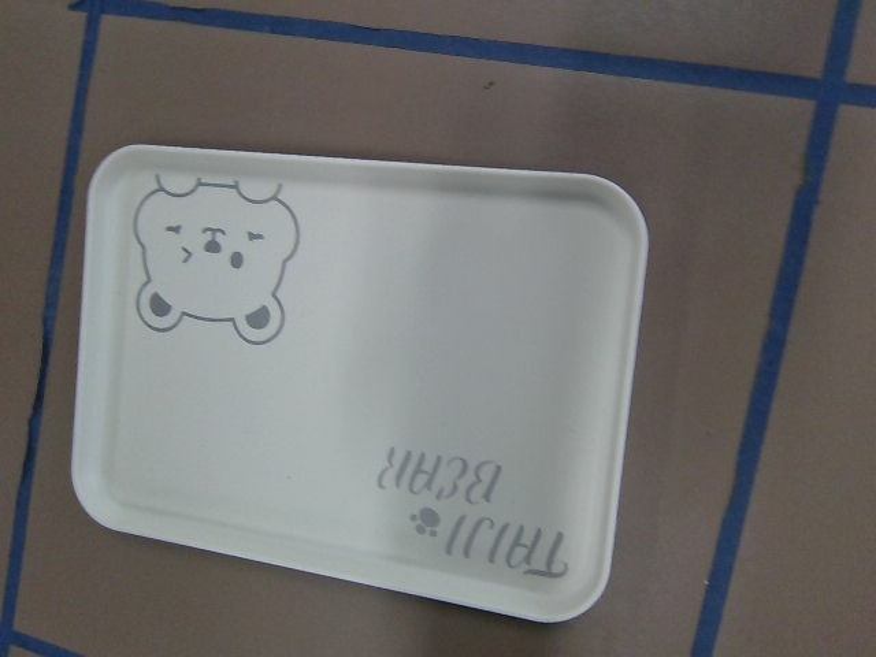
the tray est. width: 31cm
measured depth of the tray: 34cm
